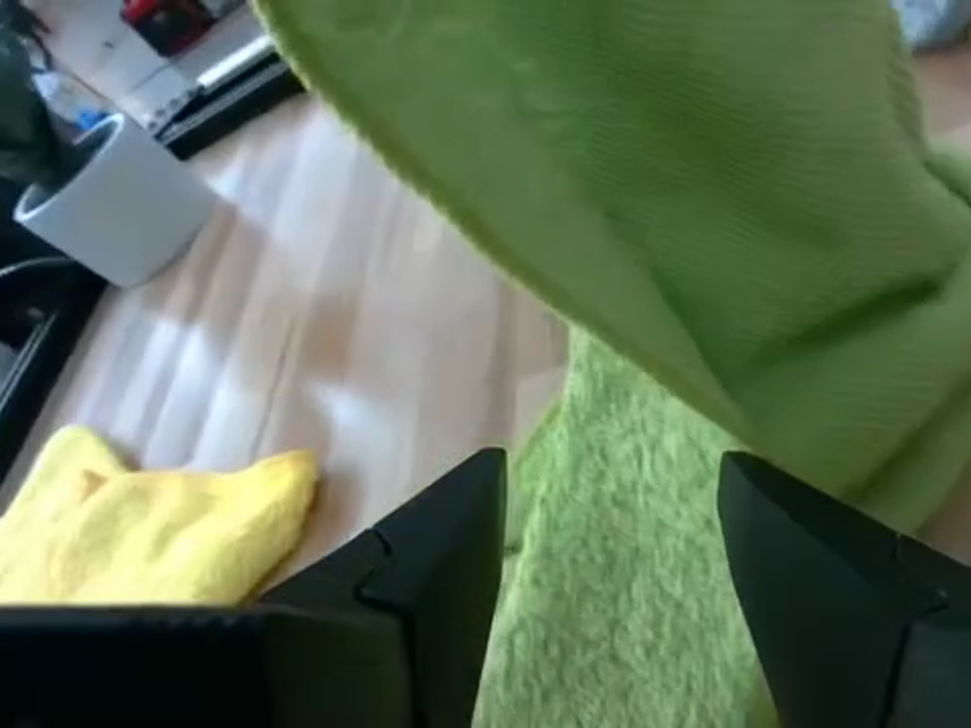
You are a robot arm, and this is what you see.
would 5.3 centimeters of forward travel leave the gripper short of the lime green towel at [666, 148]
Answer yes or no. no
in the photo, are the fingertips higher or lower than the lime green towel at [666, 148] lower
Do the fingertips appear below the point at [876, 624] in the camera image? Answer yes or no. no
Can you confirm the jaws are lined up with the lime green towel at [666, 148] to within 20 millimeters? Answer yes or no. no
